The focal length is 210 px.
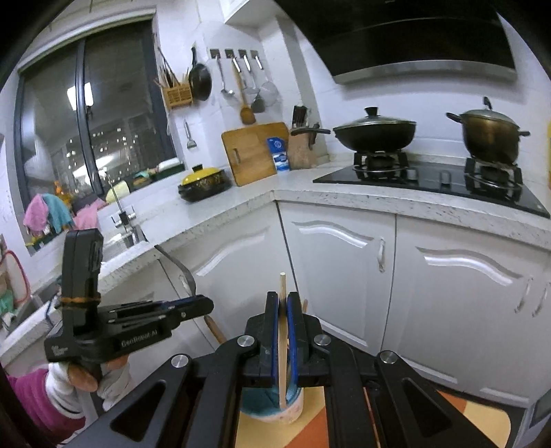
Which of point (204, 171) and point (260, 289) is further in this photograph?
point (204, 171)

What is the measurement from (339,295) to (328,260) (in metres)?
0.158

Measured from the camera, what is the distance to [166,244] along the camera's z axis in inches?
21.31

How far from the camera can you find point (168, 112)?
90.7 cm

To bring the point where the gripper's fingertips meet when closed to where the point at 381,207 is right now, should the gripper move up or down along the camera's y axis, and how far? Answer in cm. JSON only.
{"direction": "up", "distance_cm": 12.7}

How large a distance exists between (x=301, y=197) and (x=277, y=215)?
6.99 inches

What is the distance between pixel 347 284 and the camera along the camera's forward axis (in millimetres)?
721

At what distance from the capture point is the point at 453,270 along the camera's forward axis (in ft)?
1.285

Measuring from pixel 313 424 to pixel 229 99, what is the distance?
4.032 feet

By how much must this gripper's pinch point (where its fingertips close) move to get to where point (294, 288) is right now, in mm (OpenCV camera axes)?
(81, 168, 855)

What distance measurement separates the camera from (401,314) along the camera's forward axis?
583 millimetres

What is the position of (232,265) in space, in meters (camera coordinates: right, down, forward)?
(-0.156, 0.074, 0.736)

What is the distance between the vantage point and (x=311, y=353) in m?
0.076

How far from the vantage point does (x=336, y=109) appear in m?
0.960

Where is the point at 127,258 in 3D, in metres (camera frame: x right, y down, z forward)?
(-0.418, 0.038, 0.489)

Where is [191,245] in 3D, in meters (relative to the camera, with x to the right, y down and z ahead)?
(-0.261, 0.003, 0.614)

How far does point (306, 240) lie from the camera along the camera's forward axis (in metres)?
0.779

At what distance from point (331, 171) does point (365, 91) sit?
0.512 m

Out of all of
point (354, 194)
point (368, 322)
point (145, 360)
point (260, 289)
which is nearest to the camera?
point (354, 194)

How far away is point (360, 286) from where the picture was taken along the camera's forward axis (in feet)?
2.223

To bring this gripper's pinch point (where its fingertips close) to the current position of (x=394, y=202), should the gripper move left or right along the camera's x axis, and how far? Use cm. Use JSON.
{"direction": "right", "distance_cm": 27.3}

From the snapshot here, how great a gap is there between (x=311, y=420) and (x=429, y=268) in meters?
0.454

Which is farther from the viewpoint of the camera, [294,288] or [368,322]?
[294,288]

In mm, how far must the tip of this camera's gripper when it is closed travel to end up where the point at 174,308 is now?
115

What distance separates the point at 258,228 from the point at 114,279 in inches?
20.51

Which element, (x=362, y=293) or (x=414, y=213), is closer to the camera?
(x=414, y=213)

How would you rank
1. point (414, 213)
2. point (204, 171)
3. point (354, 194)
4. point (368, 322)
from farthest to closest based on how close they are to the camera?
point (204, 171)
point (368, 322)
point (354, 194)
point (414, 213)
